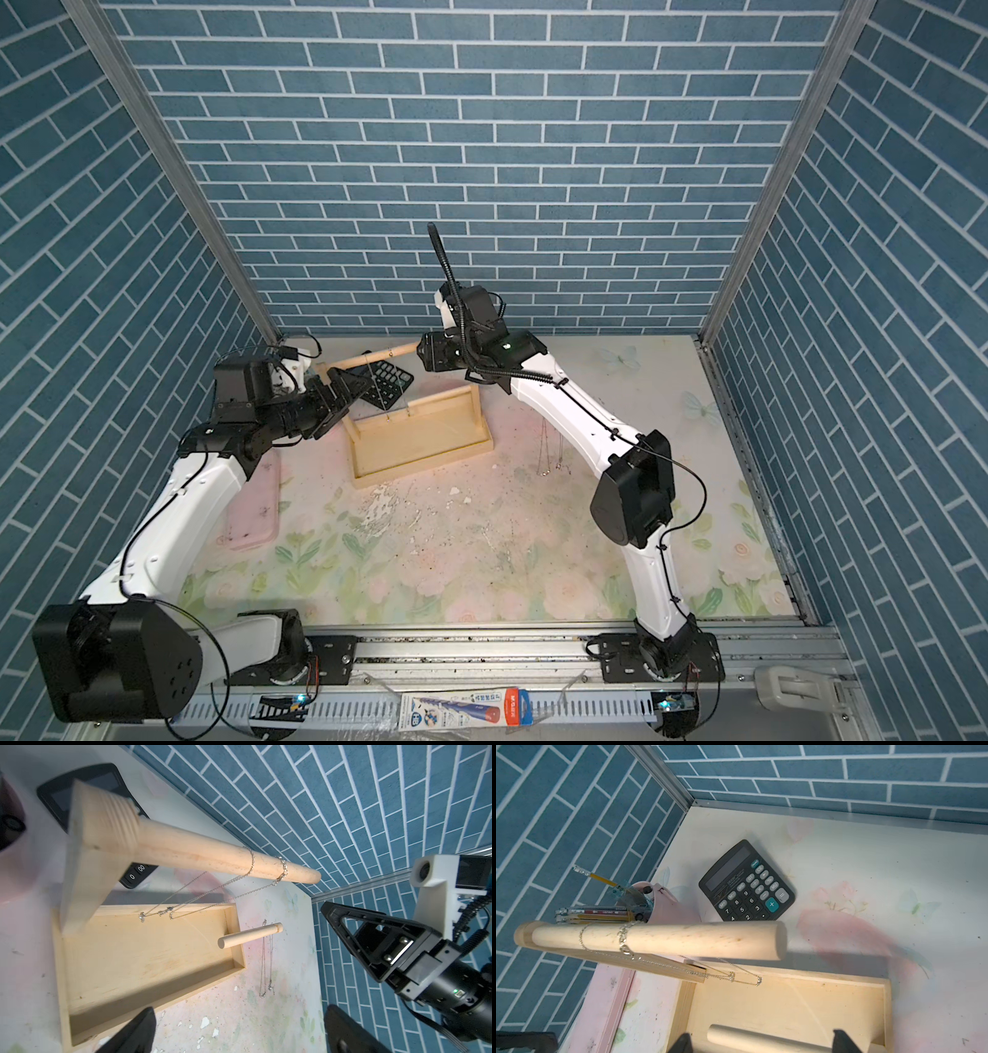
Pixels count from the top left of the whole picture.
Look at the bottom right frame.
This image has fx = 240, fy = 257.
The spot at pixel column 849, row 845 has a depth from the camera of 379 millimetres.
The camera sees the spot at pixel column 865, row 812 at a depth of 407 millimetres.
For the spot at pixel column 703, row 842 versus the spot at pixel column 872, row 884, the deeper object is the spot at pixel column 703, row 842.
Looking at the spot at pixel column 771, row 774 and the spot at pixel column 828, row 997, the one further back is the spot at pixel column 771, row 774.
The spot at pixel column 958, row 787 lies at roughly 292 millimetres from the camera.
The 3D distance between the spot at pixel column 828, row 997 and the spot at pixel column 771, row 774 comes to 365 millimetres.
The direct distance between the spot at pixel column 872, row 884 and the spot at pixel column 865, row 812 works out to 139 millimetres.
